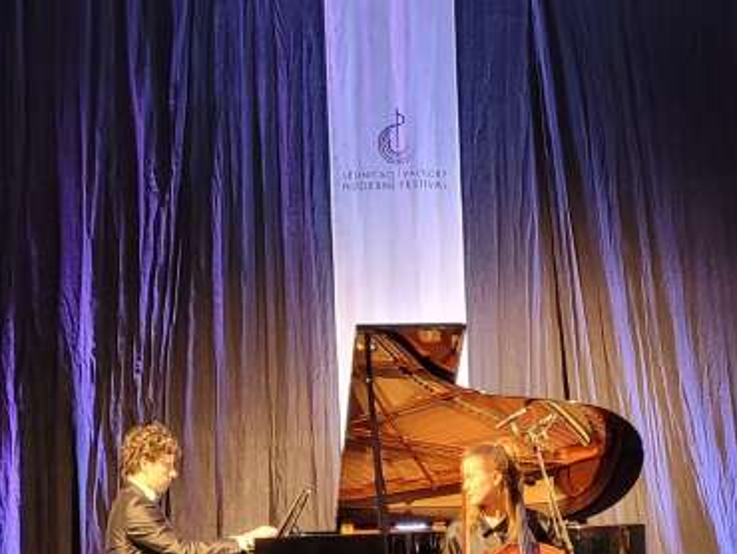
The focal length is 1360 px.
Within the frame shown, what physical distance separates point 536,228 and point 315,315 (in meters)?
1.43

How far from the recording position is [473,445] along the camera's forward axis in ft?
19.9

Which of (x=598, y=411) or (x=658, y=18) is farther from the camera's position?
(x=658, y=18)

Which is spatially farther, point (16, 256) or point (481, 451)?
point (16, 256)

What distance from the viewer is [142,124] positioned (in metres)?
7.82

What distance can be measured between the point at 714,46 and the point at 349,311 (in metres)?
2.81

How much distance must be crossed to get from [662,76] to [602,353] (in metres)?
1.78

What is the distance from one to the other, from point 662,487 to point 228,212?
9.68 ft

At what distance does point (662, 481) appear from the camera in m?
7.76

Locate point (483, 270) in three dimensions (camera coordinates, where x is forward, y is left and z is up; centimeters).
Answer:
(801, -67, 4)

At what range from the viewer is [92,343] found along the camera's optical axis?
24.7 feet

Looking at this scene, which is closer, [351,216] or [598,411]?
[598,411]

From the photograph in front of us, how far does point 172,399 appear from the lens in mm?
7595

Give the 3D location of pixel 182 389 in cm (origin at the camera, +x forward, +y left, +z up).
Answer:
(761, 105, -63)

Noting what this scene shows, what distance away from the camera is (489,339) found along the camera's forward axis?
7943 millimetres

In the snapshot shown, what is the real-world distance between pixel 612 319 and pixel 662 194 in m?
0.86

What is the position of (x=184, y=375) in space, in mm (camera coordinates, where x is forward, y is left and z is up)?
(7631, 1039, -556)

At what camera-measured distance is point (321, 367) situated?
305 inches

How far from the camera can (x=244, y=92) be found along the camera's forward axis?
795 cm

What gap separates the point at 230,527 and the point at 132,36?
287cm

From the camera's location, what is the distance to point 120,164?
779cm
